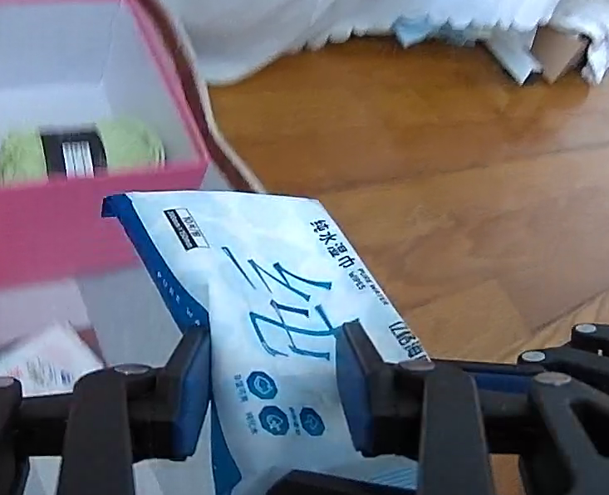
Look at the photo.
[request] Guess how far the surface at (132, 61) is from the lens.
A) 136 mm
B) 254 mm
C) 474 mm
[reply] C
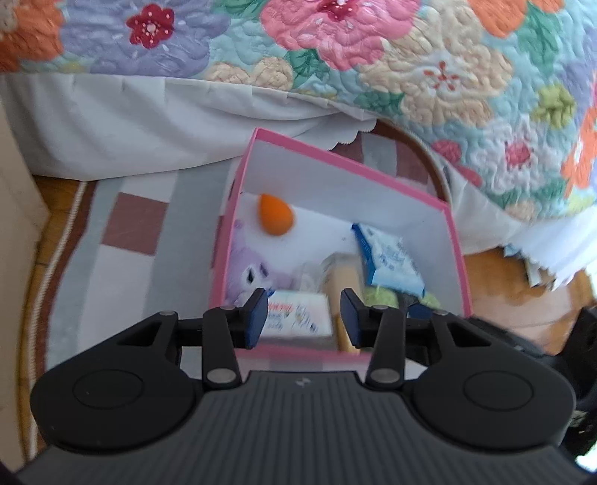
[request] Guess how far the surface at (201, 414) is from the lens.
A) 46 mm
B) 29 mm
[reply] A
